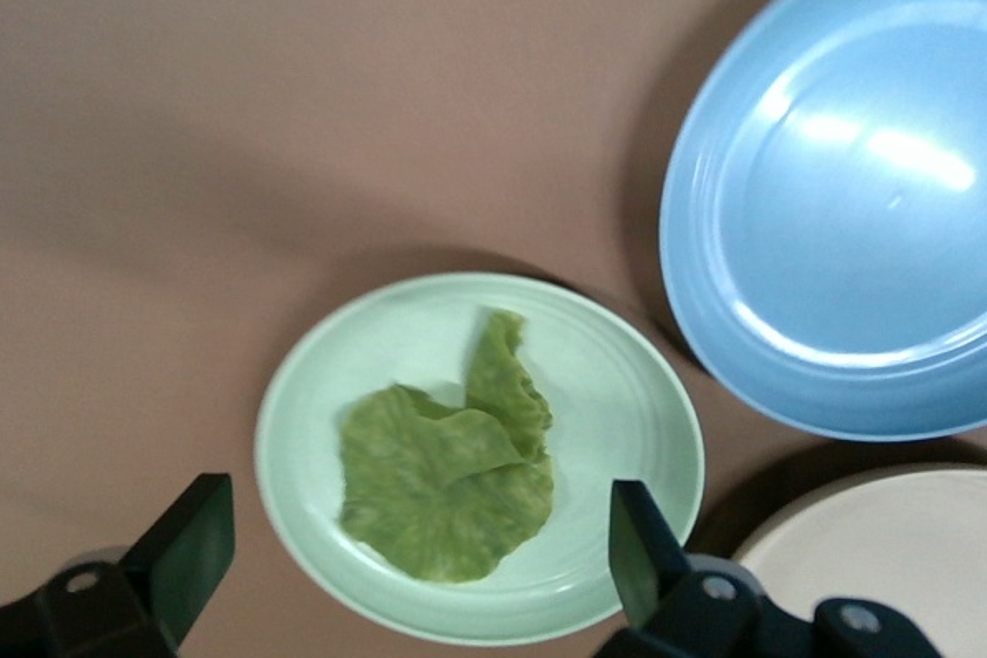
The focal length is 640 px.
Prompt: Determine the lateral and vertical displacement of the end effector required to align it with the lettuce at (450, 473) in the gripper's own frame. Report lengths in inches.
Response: 0.2 to the right / 1.6 down

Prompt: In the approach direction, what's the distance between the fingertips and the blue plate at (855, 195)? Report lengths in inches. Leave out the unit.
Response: 3.8

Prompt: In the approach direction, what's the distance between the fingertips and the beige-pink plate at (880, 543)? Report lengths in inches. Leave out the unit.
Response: 5.5

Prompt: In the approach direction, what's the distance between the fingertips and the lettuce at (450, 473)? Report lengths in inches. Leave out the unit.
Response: 4.8

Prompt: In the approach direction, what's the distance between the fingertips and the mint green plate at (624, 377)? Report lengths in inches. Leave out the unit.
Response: 4.4

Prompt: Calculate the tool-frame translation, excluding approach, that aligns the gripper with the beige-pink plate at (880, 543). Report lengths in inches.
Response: 8.4 to the right / 3.3 down

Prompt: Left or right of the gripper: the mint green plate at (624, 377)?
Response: right

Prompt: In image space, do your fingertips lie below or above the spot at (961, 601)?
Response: above

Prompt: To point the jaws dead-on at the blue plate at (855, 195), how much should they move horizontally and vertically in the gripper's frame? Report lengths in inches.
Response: 6.5 to the right / 3.3 up

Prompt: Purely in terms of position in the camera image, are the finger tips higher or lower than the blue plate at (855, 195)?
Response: lower

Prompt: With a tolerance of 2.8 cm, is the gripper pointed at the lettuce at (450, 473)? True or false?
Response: false

